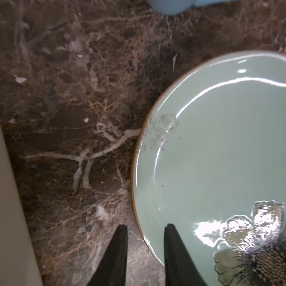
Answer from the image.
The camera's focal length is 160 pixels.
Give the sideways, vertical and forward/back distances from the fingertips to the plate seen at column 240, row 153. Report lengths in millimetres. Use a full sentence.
Getting the fingertips onto the plate seen at column 240, row 153 requires moving 88 millimetres to the right, 14 millimetres up and 64 millimetres forward.

